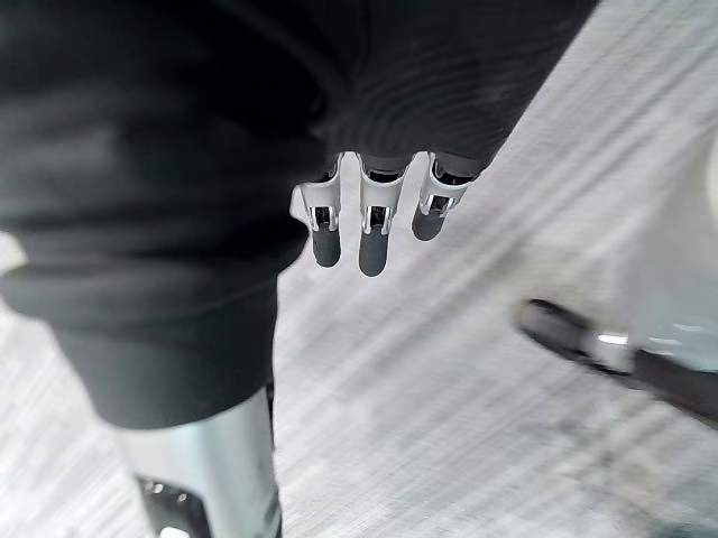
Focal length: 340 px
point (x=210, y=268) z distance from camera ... 50 millimetres
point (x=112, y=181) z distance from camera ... 38 millimetres
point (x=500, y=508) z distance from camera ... 510 millimetres
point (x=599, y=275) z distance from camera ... 485 millimetres
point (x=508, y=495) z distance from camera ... 508 millimetres
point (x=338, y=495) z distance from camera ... 613 millimetres
